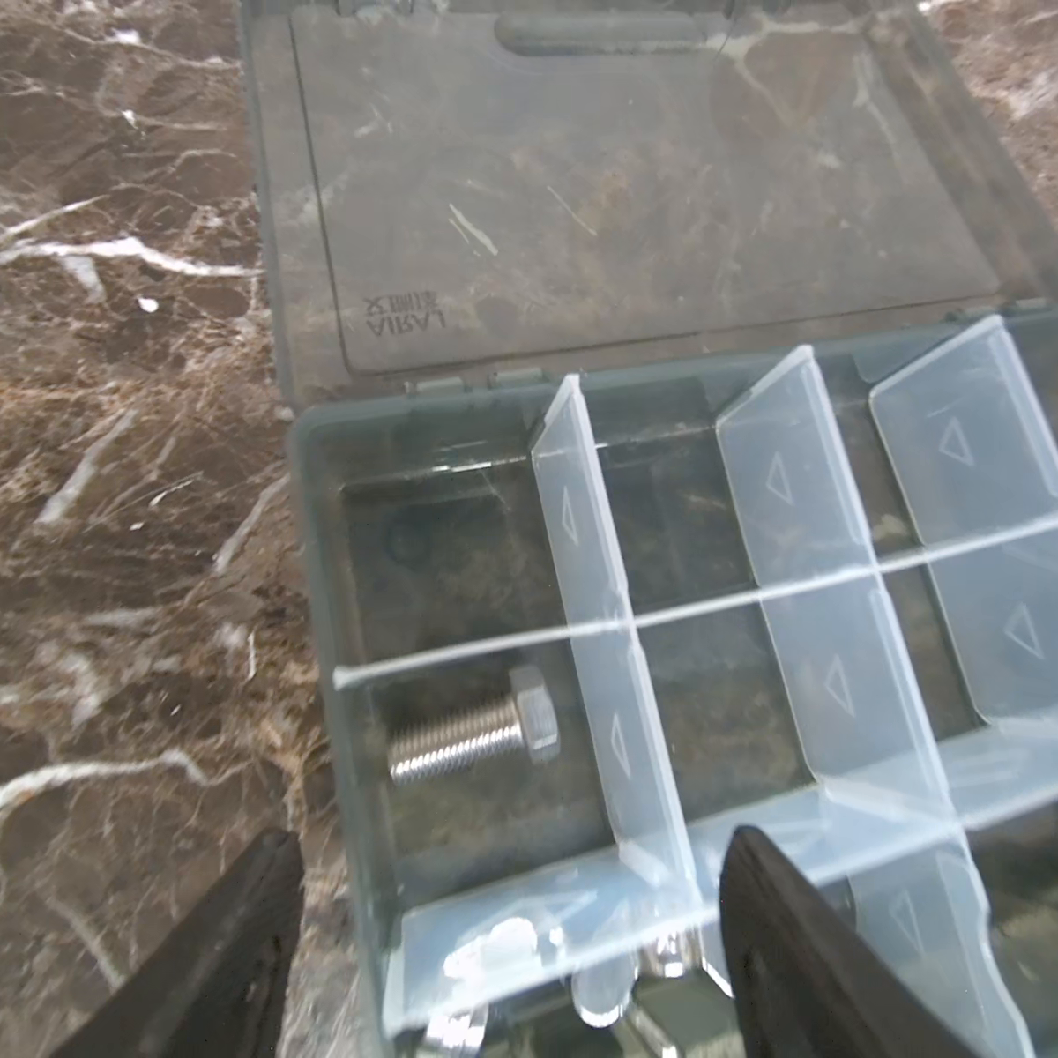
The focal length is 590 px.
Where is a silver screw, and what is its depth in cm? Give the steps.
Pixel: (511, 721)
Endpoints: (398, 735), (554, 710)
Size in the image = sqrt((554 - 398)**2 + (735 - 710)**2) = 158 px
Physical size ~ 4.7 cm
Depth = focal length * physical size / size in the image = 590 * 4.7 / 158 = 17.6 cm
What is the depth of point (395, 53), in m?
0.24
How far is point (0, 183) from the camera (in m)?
0.20
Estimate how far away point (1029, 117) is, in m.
0.30
